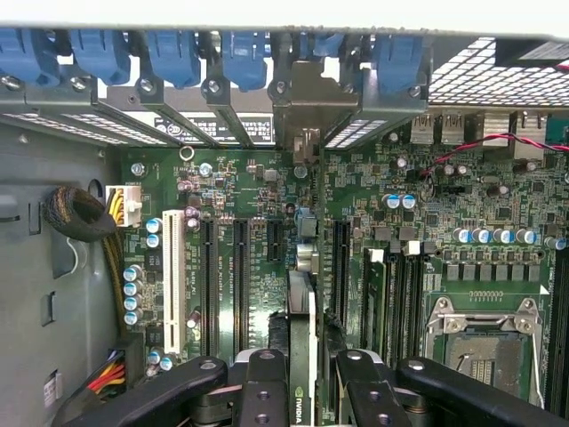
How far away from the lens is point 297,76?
0.106 m

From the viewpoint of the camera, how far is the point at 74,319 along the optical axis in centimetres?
18.0

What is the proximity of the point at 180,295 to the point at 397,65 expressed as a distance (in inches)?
6.91

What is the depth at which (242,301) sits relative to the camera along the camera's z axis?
0.221 metres

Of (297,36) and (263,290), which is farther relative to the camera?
(263,290)

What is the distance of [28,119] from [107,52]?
59 millimetres

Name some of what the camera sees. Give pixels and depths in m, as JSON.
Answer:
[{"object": "thin green card", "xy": [300, 339], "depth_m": 0.130}, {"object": "board", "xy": [444, 267], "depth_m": 0.221}]

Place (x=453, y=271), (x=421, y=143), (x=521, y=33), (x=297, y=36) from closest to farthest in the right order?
(x=521, y=33)
(x=297, y=36)
(x=421, y=143)
(x=453, y=271)

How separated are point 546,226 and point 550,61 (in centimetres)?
17.2

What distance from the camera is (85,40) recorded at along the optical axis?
9.0cm

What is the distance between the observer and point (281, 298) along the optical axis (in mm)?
221

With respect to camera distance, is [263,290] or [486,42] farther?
[263,290]

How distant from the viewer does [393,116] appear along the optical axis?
11.4 centimetres

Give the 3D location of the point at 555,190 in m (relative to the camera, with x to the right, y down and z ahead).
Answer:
(0.171, -0.017, 0.219)

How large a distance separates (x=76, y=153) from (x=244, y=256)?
0.354ft

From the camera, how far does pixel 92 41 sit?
90mm

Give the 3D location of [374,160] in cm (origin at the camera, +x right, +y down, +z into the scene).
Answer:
(5.6, -3.5, 21.6)

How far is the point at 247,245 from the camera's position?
0.218 metres
